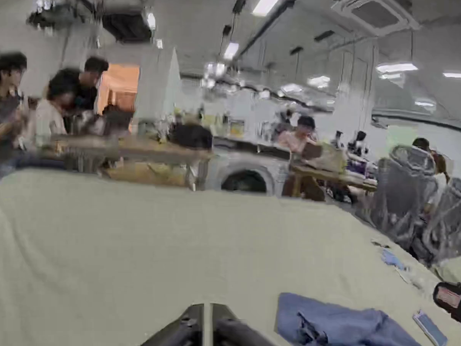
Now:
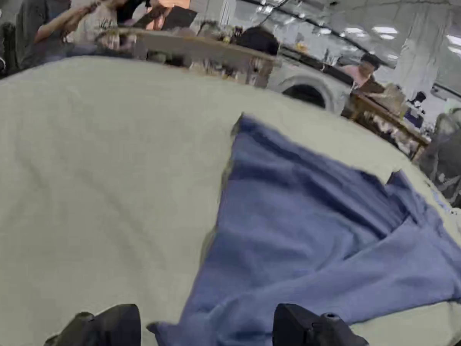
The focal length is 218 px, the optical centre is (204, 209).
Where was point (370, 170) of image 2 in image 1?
[301, 280]
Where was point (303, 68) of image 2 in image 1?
[239, 154]
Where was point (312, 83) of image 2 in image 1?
[250, 167]
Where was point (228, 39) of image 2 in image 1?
[165, 139]
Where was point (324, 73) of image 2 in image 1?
[261, 153]
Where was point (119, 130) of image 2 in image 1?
[49, 317]
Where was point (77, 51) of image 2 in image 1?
[26, 159]
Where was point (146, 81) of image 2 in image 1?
[78, 222]
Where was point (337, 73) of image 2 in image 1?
[273, 150]
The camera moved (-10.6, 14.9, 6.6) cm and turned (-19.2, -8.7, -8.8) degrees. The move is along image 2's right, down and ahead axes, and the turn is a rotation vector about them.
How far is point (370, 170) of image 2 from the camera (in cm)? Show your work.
In image 1: (301, 280)
Lens distortion: too large to triangulate
Depth ≈ 43.6 cm
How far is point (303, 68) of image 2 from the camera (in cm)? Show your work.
In image 1: (239, 154)
Lens distortion: too large to triangulate
Depth ≈ 110.2 cm
